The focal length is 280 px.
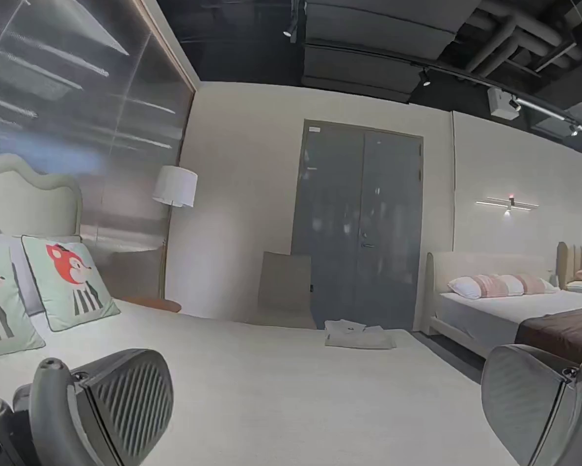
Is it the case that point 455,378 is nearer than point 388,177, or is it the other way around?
point 455,378

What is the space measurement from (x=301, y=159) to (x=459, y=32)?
2.689 meters

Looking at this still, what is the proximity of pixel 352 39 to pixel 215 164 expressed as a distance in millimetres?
1920

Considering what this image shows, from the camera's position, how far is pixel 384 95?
9.578ft

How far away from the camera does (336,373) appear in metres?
0.847

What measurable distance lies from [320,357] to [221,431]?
1.830 ft

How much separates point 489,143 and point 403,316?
253.8 centimetres

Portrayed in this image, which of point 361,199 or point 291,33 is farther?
point 361,199

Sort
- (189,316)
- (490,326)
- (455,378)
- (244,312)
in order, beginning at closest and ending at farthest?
(455,378) < (189,316) < (490,326) < (244,312)

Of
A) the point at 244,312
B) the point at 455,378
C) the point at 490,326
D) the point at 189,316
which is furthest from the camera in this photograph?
the point at 244,312

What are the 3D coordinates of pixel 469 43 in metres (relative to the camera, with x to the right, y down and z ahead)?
(2.252, -2.465, 2.534)

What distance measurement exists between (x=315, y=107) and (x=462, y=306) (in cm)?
263.4

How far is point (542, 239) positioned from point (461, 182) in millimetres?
1621

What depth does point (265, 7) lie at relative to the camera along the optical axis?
2.695 m

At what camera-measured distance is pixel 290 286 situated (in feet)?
6.690

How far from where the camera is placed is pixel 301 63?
2989mm

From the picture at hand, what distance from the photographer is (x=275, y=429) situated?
0.534 metres

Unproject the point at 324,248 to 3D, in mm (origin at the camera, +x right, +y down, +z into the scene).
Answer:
(355, 163, 2954)

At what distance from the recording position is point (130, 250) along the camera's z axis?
2.221 metres

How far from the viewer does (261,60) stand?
120.81 inches

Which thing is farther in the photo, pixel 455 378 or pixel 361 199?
pixel 361 199

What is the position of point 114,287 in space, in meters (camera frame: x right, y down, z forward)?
(-1.433, 0.454, 1.972)

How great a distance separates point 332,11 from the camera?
175.3 centimetres
